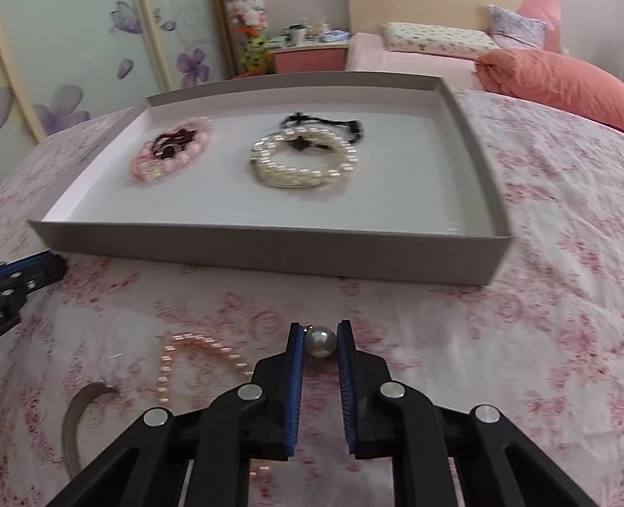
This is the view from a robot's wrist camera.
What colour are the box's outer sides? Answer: The box's outer sides are grey.
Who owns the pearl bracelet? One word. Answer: Unknown
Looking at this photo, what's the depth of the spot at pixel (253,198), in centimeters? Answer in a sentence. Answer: I'd say 19.4 cm.
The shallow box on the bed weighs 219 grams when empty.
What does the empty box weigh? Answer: The empty box weighs 219 grams.
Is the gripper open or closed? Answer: Closed on a small bead
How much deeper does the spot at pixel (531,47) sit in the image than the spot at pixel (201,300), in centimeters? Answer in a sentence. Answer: The spot at pixel (531,47) is farther by 109.4 cm.
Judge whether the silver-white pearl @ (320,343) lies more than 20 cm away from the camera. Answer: no
